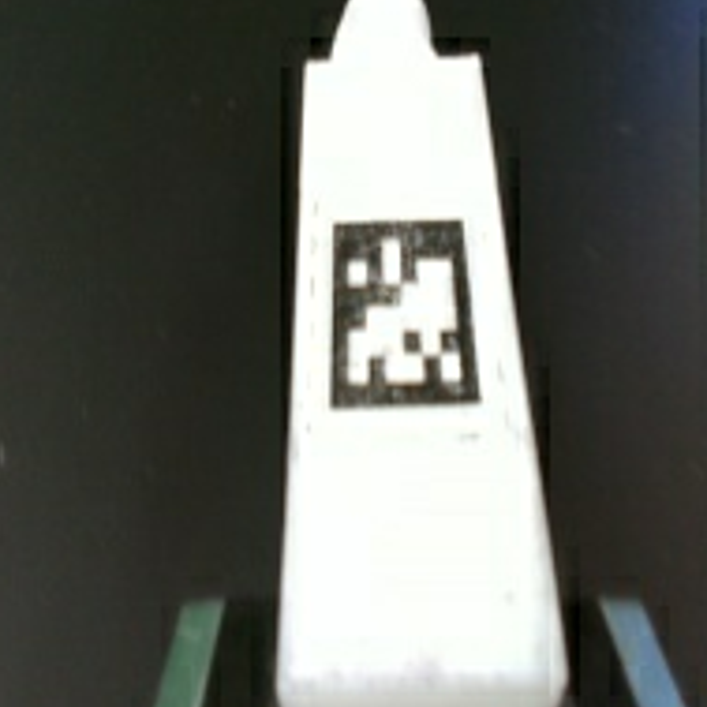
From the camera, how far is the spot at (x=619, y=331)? roughly 134 millimeters
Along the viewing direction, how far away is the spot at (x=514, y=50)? roughly 173 millimeters
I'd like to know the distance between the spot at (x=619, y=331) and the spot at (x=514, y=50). roughly 63 millimeters
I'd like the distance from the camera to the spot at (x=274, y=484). roughly 112 millimeters
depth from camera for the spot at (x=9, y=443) roughly 111 millimeters
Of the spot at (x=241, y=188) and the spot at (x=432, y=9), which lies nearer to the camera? the spot at (x=241, y=188)
